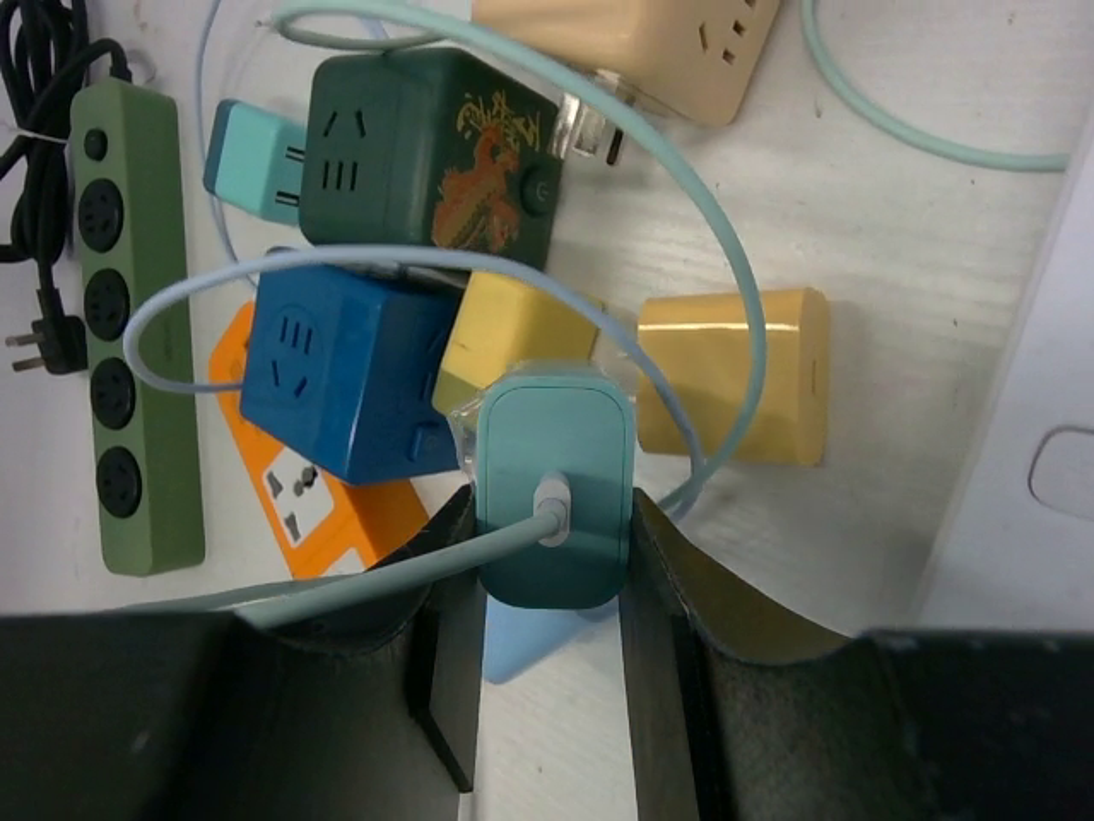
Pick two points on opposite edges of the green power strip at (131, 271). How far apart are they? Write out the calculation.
Real size ~ 24.2 cm
Opposite edges: (120, 82), (151, 573)
Size in the image = sqrt((151 - 120)**2 + (573 - 82)**2) = 492 px
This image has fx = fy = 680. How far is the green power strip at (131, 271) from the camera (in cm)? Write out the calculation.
Distance from the camera = focal length * real size / size in the image = 680 * 24.2 / 492 = 33.4 cm
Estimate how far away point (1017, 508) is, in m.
0.13
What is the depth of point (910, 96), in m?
0.16
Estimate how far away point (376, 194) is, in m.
0.18
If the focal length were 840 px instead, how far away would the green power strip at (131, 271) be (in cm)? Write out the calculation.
Distance from the camera = focal length * real size / size in the image = 840 * 24.2 / 492 = 41.3 cm
